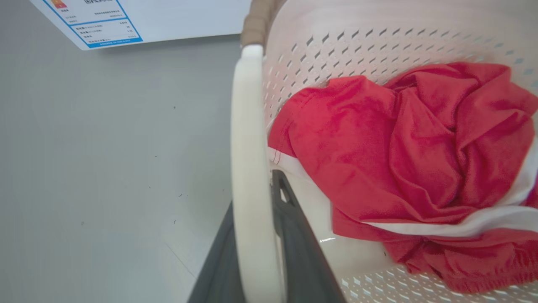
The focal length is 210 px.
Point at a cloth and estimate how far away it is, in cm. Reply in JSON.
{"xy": [413, 148], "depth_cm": 17.7}
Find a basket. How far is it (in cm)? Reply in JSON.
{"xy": [333, 38], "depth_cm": 16.6}
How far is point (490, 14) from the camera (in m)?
0.149
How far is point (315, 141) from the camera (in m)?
0.198
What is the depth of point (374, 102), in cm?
19.7
